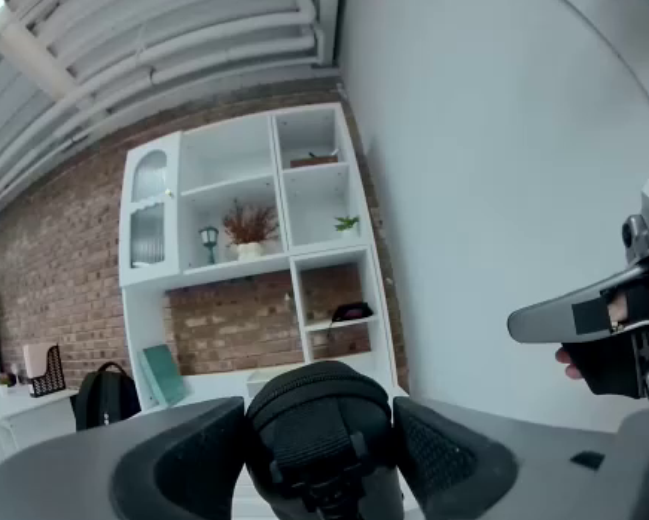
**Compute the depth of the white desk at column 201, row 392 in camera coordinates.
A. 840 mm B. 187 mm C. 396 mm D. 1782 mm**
A. 840 mm

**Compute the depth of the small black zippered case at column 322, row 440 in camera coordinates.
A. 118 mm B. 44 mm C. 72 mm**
C. 72 mm

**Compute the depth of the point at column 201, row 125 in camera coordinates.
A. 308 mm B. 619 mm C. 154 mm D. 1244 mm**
D. 1244 mm

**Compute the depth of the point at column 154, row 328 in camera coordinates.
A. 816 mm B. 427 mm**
A. 816 mm

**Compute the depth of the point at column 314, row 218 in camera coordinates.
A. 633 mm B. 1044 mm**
B. 1044 mm

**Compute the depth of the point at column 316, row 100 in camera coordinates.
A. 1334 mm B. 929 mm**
A. 1334 mm

